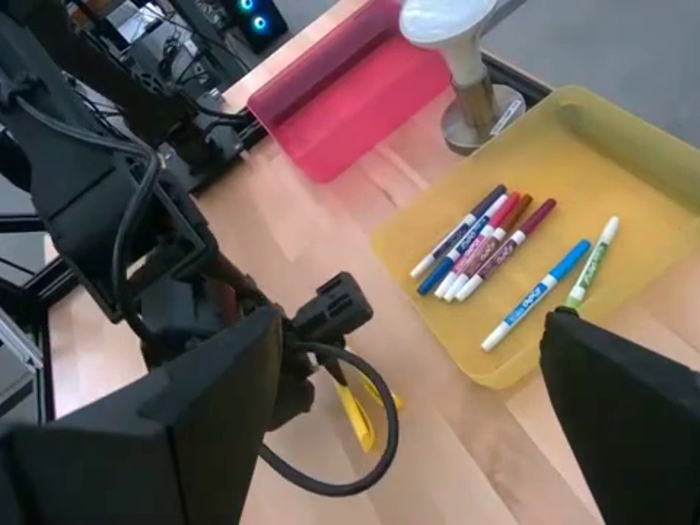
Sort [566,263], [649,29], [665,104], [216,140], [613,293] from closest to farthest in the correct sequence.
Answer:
[613,293] → [566,263] → [216,140] → [665,104] → [649,29]

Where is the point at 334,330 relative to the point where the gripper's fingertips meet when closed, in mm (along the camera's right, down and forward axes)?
(-25, 37, 271)

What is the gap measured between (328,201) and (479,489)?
37.6 cm

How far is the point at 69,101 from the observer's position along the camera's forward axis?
0.312m

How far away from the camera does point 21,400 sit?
69.0cm

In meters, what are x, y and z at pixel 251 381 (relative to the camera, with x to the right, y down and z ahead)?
(-0.019, 0.023, 0.092)

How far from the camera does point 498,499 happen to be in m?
0.359

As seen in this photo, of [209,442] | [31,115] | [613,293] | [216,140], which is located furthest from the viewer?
[216,140]

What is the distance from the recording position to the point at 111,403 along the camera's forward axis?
0.065m

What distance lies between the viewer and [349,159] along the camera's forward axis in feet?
2.030

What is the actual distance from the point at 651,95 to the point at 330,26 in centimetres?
122.7

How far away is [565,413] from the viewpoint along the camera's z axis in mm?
94

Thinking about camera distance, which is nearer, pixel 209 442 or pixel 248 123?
pixel 209 442

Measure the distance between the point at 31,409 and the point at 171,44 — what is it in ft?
8.437

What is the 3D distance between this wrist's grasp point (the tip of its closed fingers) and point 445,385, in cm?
33.6

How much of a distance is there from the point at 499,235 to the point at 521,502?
0.238 metres

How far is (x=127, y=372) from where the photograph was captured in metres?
0.614

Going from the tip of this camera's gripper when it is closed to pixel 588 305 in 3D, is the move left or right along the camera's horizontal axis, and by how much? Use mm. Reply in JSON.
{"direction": "right", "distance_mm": 172}

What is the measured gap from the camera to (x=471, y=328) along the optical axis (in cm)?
43.8

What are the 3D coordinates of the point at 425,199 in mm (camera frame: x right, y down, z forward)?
(75, -64, 470)

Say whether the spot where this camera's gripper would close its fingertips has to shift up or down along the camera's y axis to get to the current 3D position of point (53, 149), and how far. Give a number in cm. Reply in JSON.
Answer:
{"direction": "up", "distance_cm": 9.0}

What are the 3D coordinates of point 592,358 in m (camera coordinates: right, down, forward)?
(0.044, 0.017, 0.083)

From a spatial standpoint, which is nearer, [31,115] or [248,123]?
[31,115]

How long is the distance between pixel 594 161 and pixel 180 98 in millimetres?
524

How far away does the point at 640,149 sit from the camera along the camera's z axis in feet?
1.370

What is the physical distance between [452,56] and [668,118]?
134.6 cm
